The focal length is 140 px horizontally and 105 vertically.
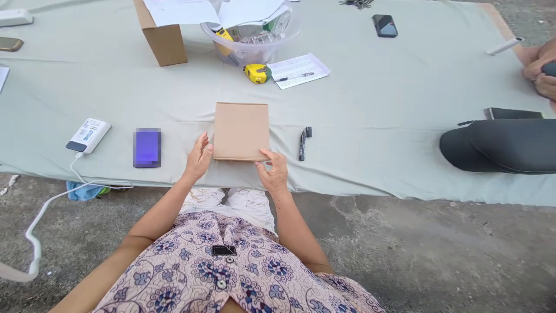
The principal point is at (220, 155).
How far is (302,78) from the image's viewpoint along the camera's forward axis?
52.4 centimetres

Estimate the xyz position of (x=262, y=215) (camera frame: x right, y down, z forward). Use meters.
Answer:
(0.130, 0.250, 0.436)

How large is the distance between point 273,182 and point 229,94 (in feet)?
1.416

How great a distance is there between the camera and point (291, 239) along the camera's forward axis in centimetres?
30.6

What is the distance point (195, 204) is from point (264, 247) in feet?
0.820

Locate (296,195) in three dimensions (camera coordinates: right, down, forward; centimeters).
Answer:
(46.9, 33.7, 87.1)

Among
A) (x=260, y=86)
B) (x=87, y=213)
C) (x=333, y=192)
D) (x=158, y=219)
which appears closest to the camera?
(x=158, y=219)

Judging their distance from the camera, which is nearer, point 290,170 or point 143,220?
point 143,220

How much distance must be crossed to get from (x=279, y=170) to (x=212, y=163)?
205 millimetres

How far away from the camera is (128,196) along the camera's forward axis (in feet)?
2.996

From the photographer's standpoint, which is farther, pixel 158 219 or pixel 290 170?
pixel 290 170

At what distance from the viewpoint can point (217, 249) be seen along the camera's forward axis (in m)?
0.222

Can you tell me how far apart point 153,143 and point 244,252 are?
16.58 inches

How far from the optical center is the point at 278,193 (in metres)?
0.329

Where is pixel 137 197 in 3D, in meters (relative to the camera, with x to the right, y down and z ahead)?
(-0.544, 0.369, 0.910)

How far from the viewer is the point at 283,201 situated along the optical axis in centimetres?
32.9

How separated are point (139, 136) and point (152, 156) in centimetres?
10.7

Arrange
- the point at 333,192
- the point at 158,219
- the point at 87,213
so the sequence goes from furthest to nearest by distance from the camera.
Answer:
the point at 87,213 → the point at 333,192 → the point at 158,219

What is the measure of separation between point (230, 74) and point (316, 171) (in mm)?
558

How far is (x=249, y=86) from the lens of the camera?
0.518 m

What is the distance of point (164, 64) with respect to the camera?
514mm

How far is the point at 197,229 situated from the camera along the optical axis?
27.7 centimetres

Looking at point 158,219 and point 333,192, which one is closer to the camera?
point 158,219
